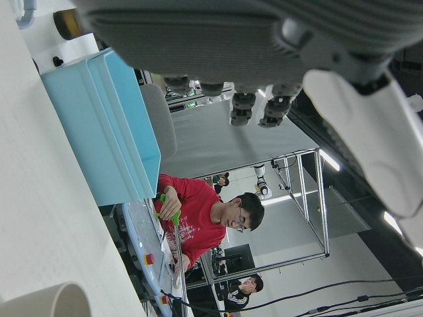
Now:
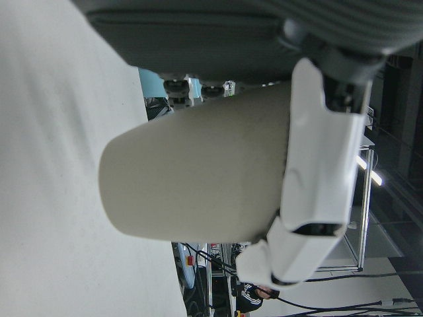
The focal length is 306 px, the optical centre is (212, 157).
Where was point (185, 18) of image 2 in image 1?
on the gripper
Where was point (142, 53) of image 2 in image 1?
on the gripper
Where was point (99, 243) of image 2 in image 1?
out of view
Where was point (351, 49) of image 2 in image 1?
on the gripper
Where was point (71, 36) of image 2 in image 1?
[68, 230]
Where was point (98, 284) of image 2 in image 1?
out of view
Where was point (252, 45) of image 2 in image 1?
on the gripper
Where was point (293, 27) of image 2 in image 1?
on the gripper
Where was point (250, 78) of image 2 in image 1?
on the gripper
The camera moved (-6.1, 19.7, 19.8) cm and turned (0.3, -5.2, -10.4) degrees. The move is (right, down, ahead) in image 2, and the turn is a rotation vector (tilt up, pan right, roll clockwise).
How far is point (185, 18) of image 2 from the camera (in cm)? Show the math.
Match in image 1: it moves with the camera, so can't triangulate
Estimated depth ≈ 7.6 cm
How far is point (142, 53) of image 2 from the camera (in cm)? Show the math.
Match in image 1: it moves with the camera, so can't triangulate
Estimated depth ≈ 9.1 cm
